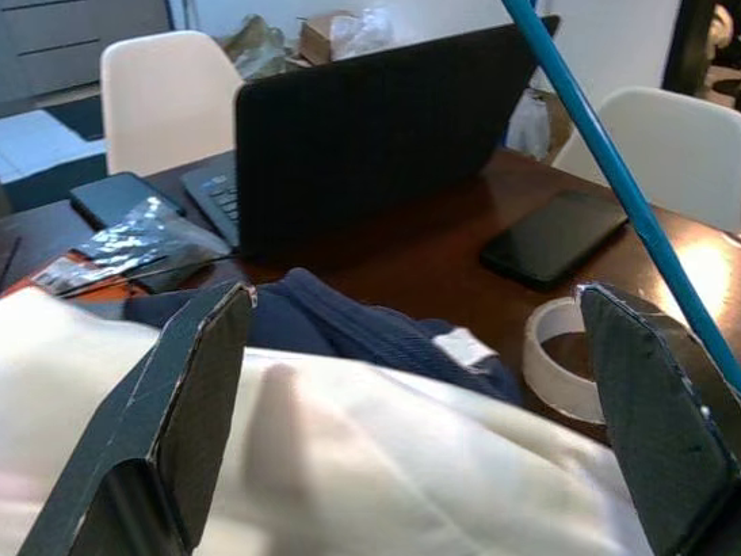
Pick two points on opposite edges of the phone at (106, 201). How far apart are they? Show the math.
Real size ≈ 8.6 cm
Endpoints: (74, 207), (160, 192)
Size in pixels = √((160 - 74)² + (207 - 192)²) = 87 px
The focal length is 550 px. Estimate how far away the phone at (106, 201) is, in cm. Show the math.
Distance from the camera = focal length · real size / size in pixels = 550 · 8.6 / 87 = 54.4 cm
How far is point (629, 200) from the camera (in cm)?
14.8
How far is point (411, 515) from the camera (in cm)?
10.2
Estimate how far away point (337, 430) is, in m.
0.108
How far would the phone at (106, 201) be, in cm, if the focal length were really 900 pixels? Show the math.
Distance from the camera = focal length · real size / size in pixels = 900 · 8.6 / 87 = 89.0 cm
